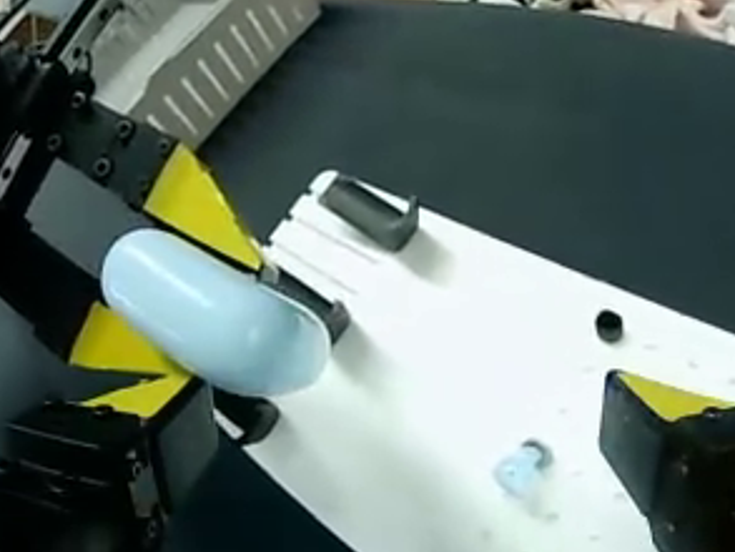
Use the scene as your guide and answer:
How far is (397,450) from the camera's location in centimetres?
22.8

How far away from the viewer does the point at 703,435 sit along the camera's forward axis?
69 mm

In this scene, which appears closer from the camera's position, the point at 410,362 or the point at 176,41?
the point at 410,362

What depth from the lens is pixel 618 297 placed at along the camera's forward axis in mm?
213

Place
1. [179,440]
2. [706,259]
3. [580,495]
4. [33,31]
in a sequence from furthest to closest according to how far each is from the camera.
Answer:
[33,31], [706,259], [580,495], [179,440]

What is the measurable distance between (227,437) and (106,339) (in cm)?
17.1

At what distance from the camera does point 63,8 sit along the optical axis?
3.838 ft

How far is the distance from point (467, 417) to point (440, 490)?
0.112 feet

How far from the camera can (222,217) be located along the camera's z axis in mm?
126

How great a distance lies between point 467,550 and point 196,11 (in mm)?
662

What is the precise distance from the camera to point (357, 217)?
0.272m

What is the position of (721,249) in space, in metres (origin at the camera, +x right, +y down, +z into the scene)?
(0.162, -0.006, 0.205)

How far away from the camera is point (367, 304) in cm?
27.0

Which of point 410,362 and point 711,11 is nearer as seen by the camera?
point 410,362

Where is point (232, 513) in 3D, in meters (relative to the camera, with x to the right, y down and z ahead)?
(-0.072, 0.128, 0.256)

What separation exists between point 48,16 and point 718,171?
170.0cm

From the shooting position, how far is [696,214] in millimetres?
218

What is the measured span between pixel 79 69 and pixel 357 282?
0.175 metres

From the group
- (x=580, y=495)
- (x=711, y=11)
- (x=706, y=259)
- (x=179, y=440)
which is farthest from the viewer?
(x=711, y=11)

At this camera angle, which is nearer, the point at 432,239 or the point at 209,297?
the point at 209,297

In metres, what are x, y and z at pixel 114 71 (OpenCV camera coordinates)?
(-0.348, -0.259, 0.616)

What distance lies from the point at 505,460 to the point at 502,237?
123 millimetres

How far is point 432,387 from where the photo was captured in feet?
0.770
